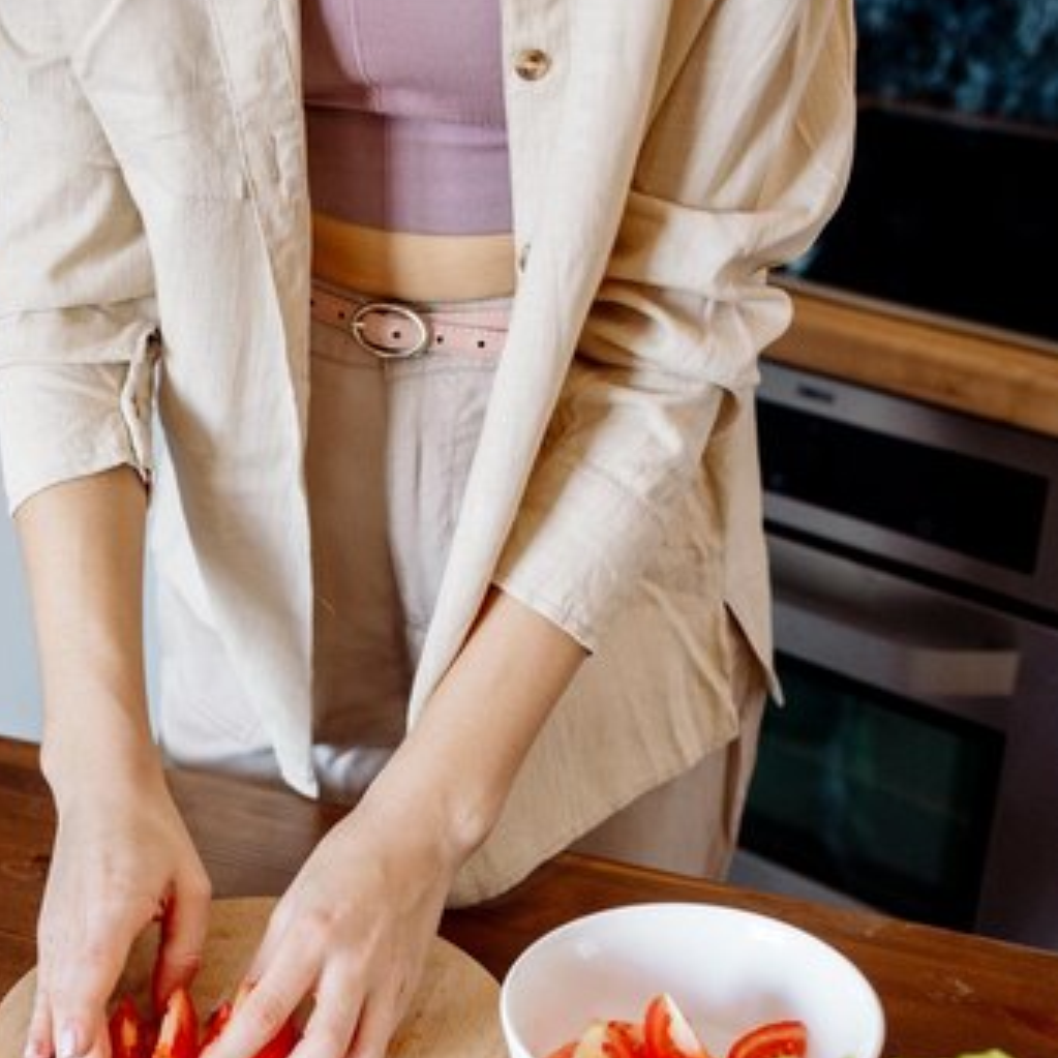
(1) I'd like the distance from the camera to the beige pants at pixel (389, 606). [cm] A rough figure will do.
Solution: approx. 178 centimetres
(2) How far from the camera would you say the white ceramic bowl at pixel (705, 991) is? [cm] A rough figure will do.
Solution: approx. 147 centimetres
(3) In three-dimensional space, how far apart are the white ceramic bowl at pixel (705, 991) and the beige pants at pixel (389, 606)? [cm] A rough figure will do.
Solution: approx. 40 centimetres
